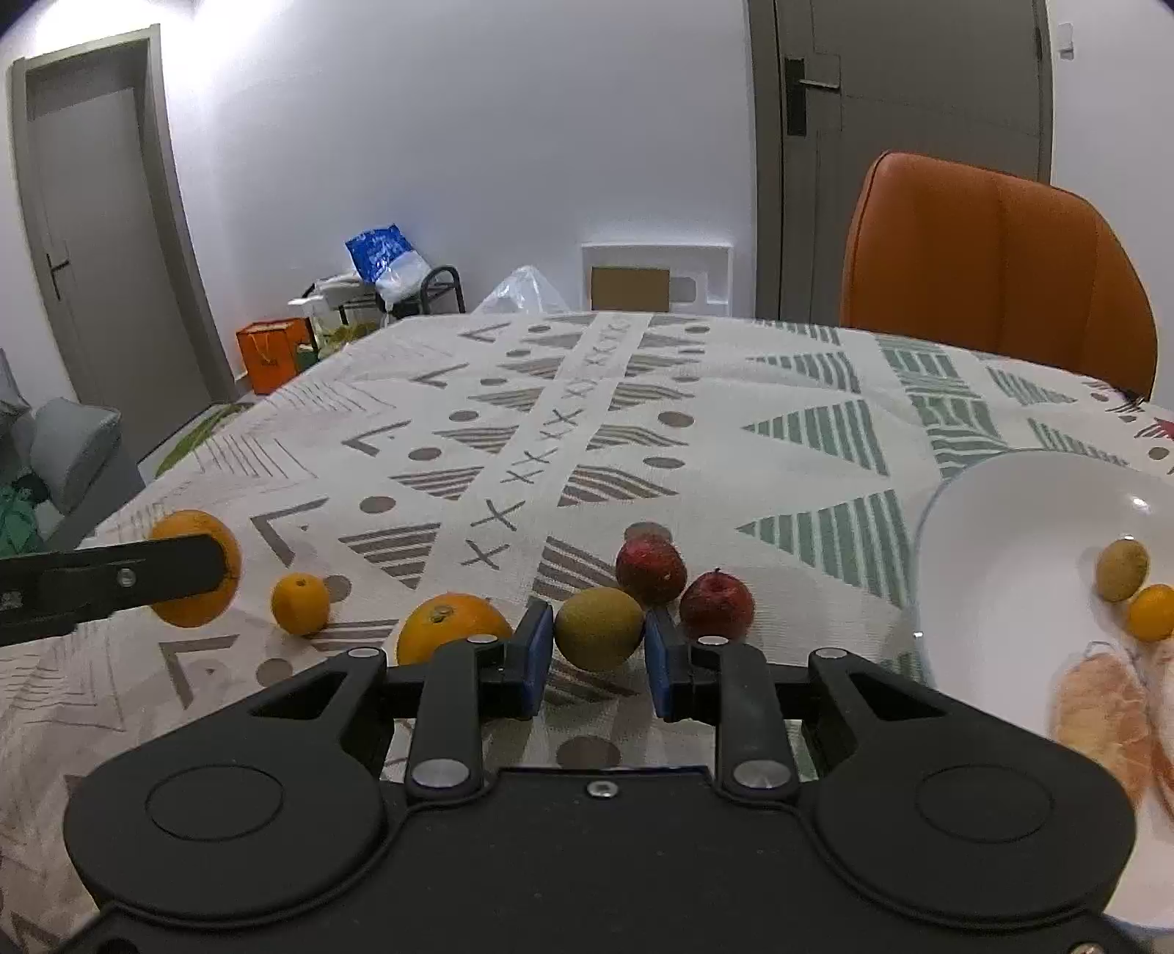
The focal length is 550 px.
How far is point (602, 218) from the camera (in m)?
1.534
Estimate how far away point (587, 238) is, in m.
1.586
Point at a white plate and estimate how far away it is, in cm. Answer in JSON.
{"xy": [1012, 538], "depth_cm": 17.1}
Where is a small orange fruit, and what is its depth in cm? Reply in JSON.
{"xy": [450, 617], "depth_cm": 15.6}
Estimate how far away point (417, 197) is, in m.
1.648
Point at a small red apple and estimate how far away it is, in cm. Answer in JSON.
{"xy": [715, 604], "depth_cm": 17.1}
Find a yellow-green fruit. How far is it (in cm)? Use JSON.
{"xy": [596, 624], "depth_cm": 13.2}
